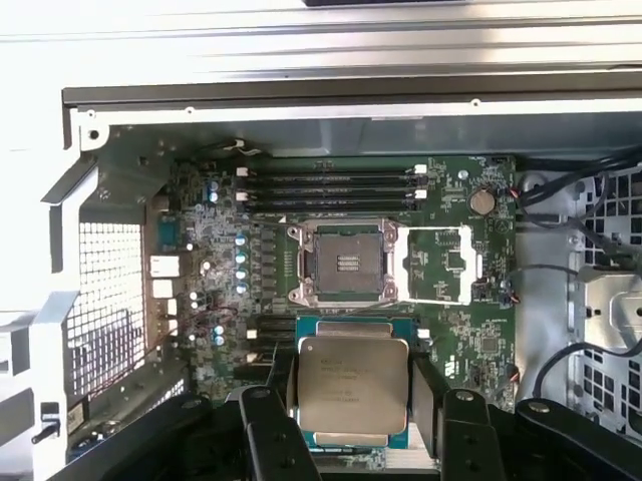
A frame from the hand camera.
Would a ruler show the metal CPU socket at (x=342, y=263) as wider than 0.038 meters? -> Yes
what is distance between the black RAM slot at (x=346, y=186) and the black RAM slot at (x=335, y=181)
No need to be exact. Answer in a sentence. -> Measured point to point, the black RAM slot at (x=346, y=186) and the black RAM slot at (x=335, y=181) are 0.01 meters apart.
